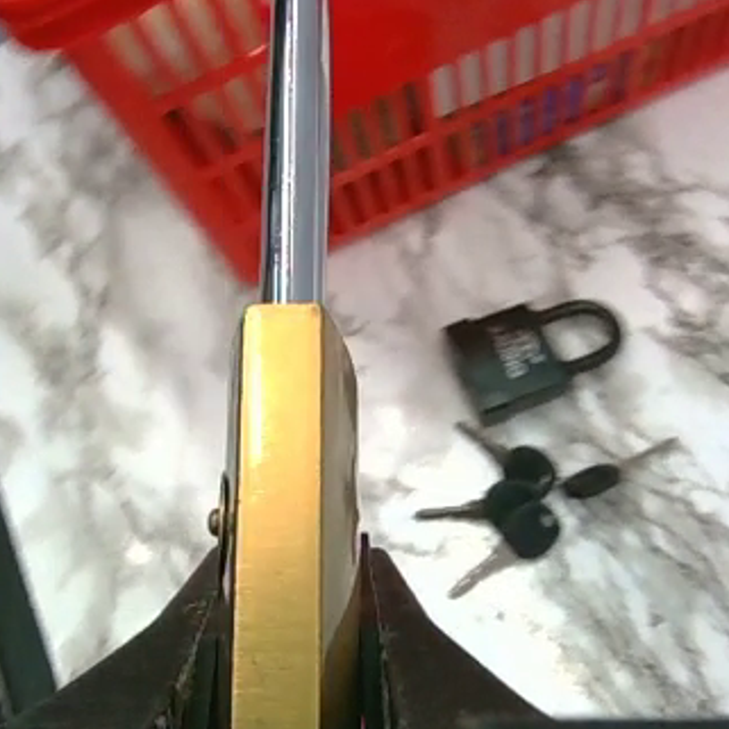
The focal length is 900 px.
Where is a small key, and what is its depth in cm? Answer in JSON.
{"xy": [532, 530], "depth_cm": 42.4}
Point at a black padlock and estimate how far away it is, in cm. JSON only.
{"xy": [512, 371], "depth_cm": 44.7}
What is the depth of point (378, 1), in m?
0.376
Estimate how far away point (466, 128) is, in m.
0.475
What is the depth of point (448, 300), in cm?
50.3
